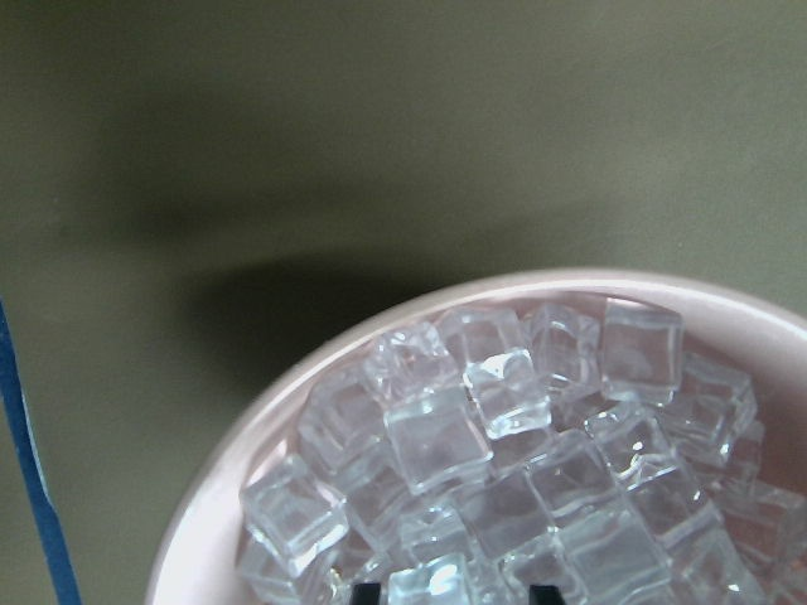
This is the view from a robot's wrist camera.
the ice at (639, 366) est. width	0.9in
